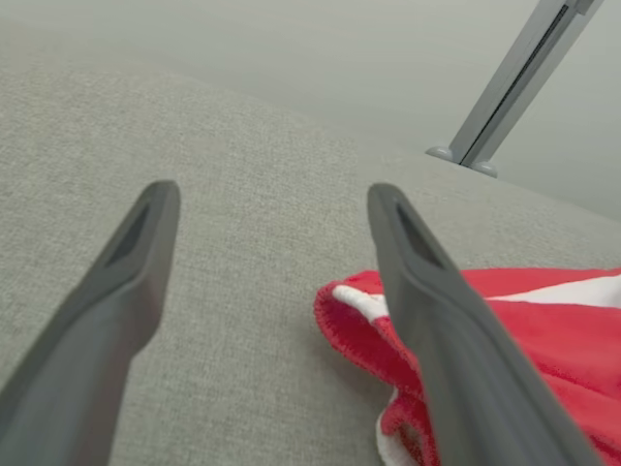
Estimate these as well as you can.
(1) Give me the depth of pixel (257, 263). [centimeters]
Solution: 24.3 cm
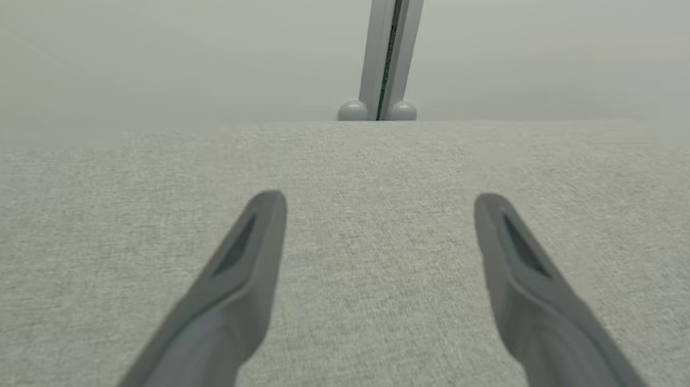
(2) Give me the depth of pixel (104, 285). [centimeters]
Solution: 20.7 cm
